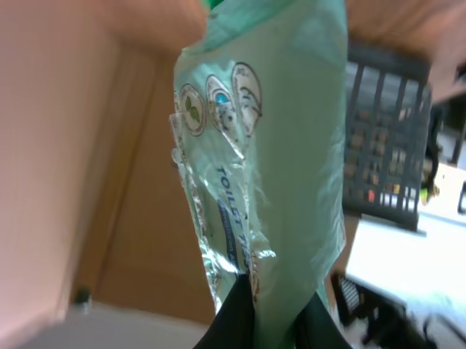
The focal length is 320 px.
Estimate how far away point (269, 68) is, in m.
0.068
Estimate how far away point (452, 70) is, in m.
0.512
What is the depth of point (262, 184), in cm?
7.1
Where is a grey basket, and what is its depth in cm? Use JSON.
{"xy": [389, 101], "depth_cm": 49.7}
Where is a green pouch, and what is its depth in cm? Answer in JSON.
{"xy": [257, 119], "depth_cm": 7.0}
